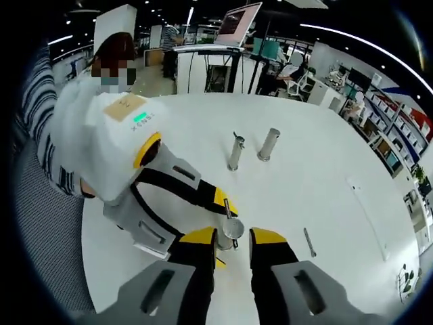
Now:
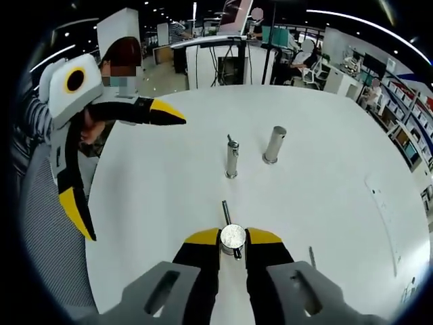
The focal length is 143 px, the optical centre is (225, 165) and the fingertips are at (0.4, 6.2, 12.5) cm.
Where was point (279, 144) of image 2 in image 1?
[273, 143]
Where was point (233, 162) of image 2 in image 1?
[236, 156]
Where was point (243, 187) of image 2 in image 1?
[243, 178]
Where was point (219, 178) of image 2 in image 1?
[222, 170]
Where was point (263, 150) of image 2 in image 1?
[258, 148]
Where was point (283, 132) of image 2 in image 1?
[277, 133]
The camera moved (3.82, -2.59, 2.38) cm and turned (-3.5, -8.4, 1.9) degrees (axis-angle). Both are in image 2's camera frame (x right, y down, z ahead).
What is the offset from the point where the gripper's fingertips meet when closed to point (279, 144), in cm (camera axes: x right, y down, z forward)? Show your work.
Same point in image 1: (273, 143)
Lens distortion: small
Without the rotation = (273, 143) rotated by (3.5, 8.4, -1.9) degrees = (298, 130)
Disparity in x = 298 - 279 = 19 px
Pixels from centre = 298 - 225 = 73 px
Depth = (focal length * move right - pixels from centre * move ahead) / disparity = (143 * 3.82 - 73 * 2.38) / 19 = (546.26 - 173.74) / 19 = 372.52 / 19 = 19.6 cm
Right of the camera: about 7.9 cm
Down from the camera: about -3.0 cm
Offset = (right, down, depth) - fingertips = (7.9, -3.0, 19.6) - (0.4, 6.2, 12.5) = (7.5, -9.2, 7.1) cm
Between the fingers? no
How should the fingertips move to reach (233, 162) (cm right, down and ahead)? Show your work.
Same point in image 1: (236, 156)
Lens distortion: small
Without the rotation = (236, 156) rotated by (3.5, 8.4, -1.9) degrees = (257, 146)
Disparity in x = 257 - 233 = 24 px
Pixels from centre = 257 - 225 = 32 px
Depth = (focal length * move right - pixels from centre * move ahead) / disparity = (143 * 3.82 - 32 * 2.38) / 24 = (546.26 - 76.16) / 24 = 470.1 / 24 = 19.6 cm
Right of the camera = (x - centre x) * depth / focal length = (233 - 225) * 19.6 / 143 = 1.1 cm
Down from the camera = (y - centre y) * depth / focal length = (162 - 165) * 19.6 / 143 = -0.4 cm
Offset = (right, down, depth) - fingertips = (1.1, -0.4, 19.6) - (0.4, 6.2, 12.5) = (0.7, -6.6, 7.1) cm
Between the fingers? no
